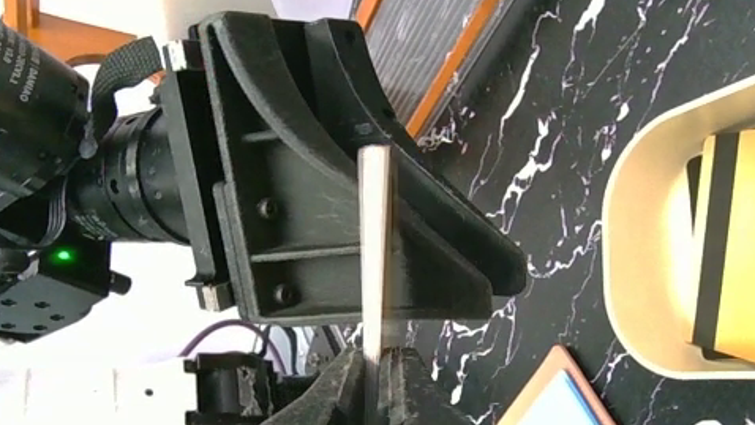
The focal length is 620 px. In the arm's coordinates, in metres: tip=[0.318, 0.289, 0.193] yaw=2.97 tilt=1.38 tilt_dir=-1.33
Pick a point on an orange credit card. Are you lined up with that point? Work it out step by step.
Orange credit card: at (375, 240)
Spot straight below the gripper: (722, 377)
Offset right in the picture ≈ 0.020 m (measured in the arm's xy plane; from this camera angle, the point appears left of the landing spot)
Offset up in the picture ≈ 0.021 m
Picture right, in the arm's axes = (cos(yaw), sin(yaw)) = (cos(2.97), sin(2.97)) = (-0.985, 0.171)
Picture up, in the arm's axes = (-sin(yaw), cos(yaw)) = (-0.171, -0.985)
Move = offset right * picture right + offset up * picture up = 0.020 * (-0.985, 0.171) + 0.021 * (-0.171, -0.985) = (-0.023, -0.017) m
Goal = tip + move = (0.318, 0.289) + (-0.023, -0.017) = (0.295, 0.272) m
Length of the move = sqrt((-0.023)^2 + (-0.017)^2) = 0.029 m
Lined up (within 0.02 m)? 0.029 >= 0.02, so no
